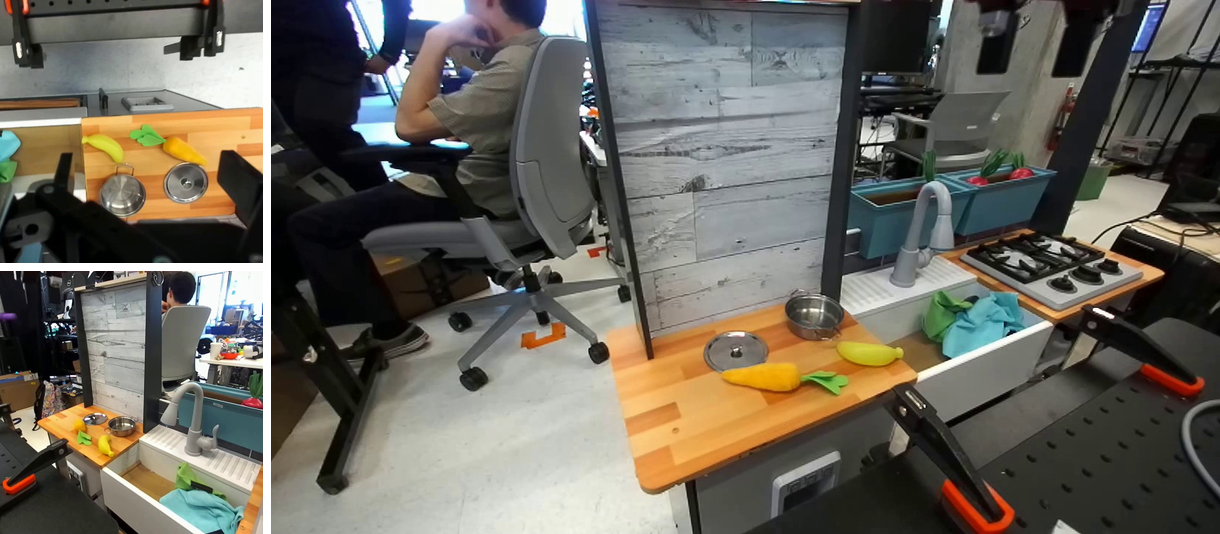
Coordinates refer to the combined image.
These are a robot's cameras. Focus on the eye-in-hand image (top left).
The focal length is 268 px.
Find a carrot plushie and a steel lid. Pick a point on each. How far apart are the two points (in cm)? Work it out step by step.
Carrot plushie: at (182, 149), depth ≈ 54.9 cm
Steel lid: at (185, 190), depth ≈ 59.8 cm
Difference in the image plane ≈ 9.7 cm
Depth difference = 59.8 − 54.9 = 4.9 cm
Straight-line distance = √(difference in the image plane² + depth difference²) = √(9.7² + 4.9²) = 10.9 cm
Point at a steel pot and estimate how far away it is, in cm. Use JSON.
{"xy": [123, 195], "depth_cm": 59.4}
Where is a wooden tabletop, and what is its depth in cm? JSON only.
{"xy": [218, 125], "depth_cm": 56.7}
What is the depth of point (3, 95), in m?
1.10
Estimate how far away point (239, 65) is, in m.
1.12
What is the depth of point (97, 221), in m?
0.09
